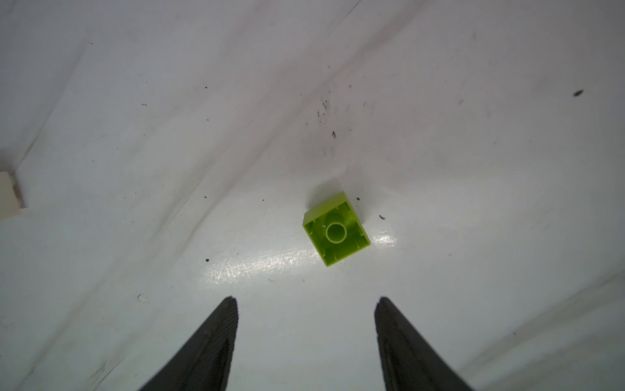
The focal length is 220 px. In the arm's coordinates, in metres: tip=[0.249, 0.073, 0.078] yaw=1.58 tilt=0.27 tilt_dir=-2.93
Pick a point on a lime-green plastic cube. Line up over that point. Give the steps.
Lime-green plastic cube: pixel (333, 227)
Spot straight below the gripper: (312, 241)
Error right in the image ≈ 0.014 m
Error up in the image ≈ 0.017 m
Image right, in the arm's axes = (cos(yaw), sin(yaw)) = (cos(1.58), sin(1.58)) = (-0.009, 1.000)
Image up, in the arm's axes = (-sin(yaw), cos(yaw)) = (-1.000, -0.009)
Move = error right × image right + error up × image up = 0.014 × (-0.009, 1.000) + 0.017 × (-1.000, -0.009) = (-0.017, 0.014) m
Target = tip + move = (0.249, 0.073) + (-0.017, 0.014) = (0.232, 0.087) m
Length of the move = √((-0.017)² + 0.014²) = 0.022 m
Already lined up (within 0.02 m)? 0.022 ≥ 0.02, so no
